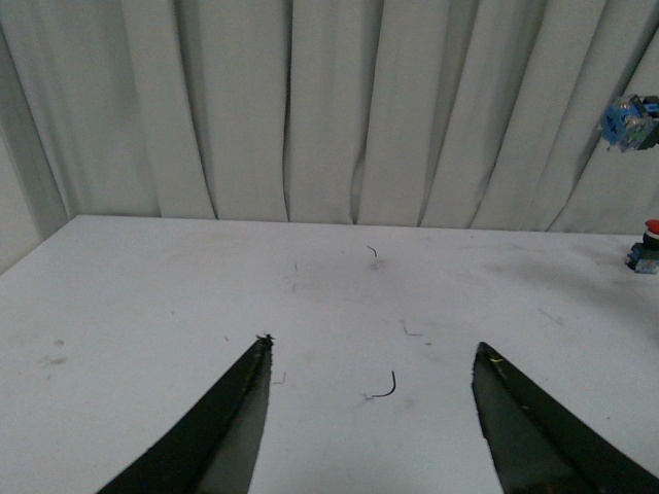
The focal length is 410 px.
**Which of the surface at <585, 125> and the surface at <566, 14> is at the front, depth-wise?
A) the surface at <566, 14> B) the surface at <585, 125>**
A

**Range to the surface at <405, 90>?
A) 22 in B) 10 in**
A

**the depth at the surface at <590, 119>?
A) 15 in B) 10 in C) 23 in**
C

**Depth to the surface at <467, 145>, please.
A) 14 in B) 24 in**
B

